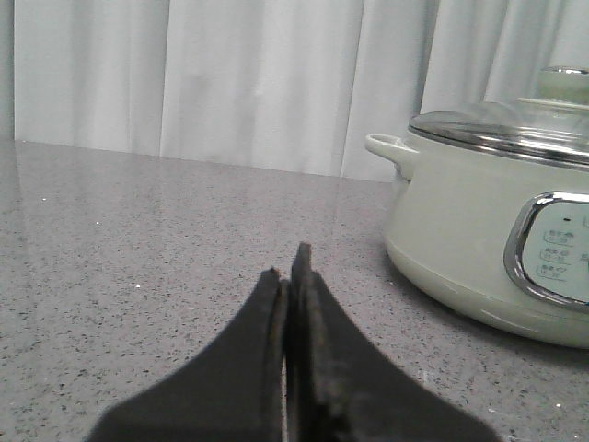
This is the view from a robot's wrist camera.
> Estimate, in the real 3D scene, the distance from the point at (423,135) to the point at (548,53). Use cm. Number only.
52.3
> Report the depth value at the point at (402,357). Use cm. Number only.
29.3
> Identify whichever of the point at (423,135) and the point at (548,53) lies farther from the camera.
point at (548,53)
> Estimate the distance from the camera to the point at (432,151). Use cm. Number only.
34.4
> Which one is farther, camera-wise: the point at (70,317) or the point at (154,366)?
point at (70,317)
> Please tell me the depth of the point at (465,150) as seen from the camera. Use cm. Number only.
31.8
